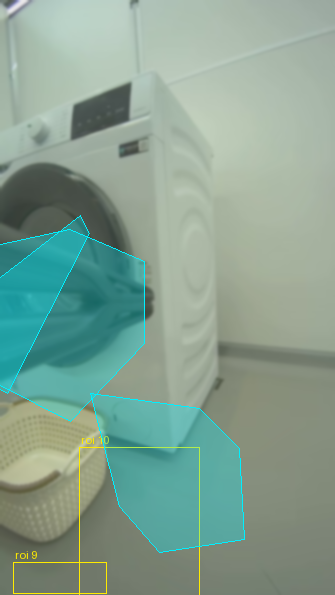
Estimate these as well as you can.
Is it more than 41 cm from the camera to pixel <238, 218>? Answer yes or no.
Yes
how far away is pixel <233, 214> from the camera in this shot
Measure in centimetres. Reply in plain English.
Close to 103.1 cm.
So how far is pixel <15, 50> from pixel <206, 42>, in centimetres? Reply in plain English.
Straight line: 109.9 cm.
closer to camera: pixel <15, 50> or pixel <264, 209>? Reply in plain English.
It's pixel <264, 209>.
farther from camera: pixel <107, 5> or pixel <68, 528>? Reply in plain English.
I'd go with pixel <107, 5>.
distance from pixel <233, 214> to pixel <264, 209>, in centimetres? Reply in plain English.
About 11.2 cm, straight-line.
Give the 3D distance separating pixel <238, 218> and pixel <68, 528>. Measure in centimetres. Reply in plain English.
~103.3 cm
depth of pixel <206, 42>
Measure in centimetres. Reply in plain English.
97.1 cm, roughly.
